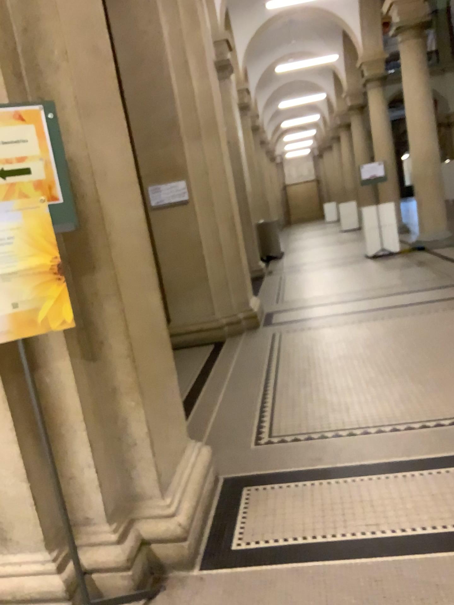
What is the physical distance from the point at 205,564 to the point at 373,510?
757mm

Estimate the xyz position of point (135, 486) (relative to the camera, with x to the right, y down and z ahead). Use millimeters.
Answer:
(-391, 781, 2137)

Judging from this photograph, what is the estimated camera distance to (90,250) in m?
1.95

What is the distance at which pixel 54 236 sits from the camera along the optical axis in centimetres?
164

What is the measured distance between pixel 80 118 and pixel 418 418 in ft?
7.97

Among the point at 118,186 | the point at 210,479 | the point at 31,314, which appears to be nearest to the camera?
the point at 31,314

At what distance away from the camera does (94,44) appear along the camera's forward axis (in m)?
2.07

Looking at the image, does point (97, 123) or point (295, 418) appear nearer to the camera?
point (97, 123)

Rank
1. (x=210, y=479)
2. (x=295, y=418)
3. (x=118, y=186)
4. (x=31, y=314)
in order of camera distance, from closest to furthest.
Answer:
(x=31, y=314), (x=118, y=186), (x=210, y=479), (x=295, y=418)

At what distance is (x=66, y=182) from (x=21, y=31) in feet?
2.10

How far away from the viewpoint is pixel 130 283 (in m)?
2.12

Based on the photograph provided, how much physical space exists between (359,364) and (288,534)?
7.09ft

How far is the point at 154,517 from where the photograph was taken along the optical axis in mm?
2080

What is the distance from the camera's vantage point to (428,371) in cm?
372

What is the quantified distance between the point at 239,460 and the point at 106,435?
1.03 metres

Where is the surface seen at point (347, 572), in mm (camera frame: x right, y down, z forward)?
(444, 1007, 1891)

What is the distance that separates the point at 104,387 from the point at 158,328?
16.6 inches

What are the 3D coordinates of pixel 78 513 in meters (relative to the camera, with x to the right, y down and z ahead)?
(-0.59, 0.83, 2.00)

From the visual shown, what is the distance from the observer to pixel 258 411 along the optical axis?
353cm

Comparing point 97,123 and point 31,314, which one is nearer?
point 31,314

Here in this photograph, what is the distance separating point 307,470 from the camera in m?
2.64

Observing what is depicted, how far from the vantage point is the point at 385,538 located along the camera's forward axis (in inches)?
79.5

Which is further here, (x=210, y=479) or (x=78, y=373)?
(x=210, y=479)
